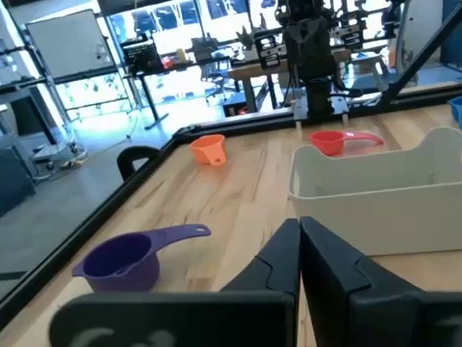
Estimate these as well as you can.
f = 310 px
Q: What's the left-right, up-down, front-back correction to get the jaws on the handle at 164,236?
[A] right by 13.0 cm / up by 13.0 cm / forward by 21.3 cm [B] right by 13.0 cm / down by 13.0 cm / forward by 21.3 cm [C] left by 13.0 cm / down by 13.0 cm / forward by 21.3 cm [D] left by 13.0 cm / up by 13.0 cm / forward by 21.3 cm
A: C
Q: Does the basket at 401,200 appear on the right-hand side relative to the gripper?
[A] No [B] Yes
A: B
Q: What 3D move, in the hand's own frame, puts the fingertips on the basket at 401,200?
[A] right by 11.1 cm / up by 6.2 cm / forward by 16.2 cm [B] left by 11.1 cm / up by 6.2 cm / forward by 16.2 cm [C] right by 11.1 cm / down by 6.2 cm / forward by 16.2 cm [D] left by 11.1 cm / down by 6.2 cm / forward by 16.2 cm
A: C
